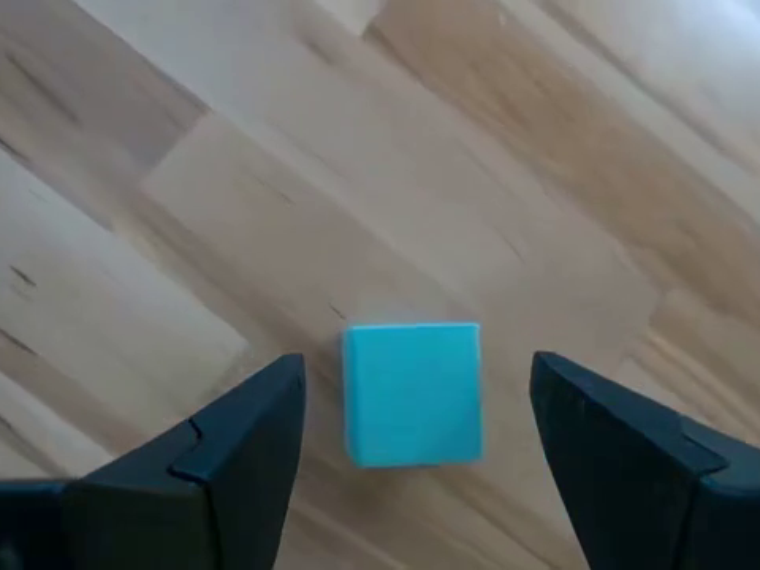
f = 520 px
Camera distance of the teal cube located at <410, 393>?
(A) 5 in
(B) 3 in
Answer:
A
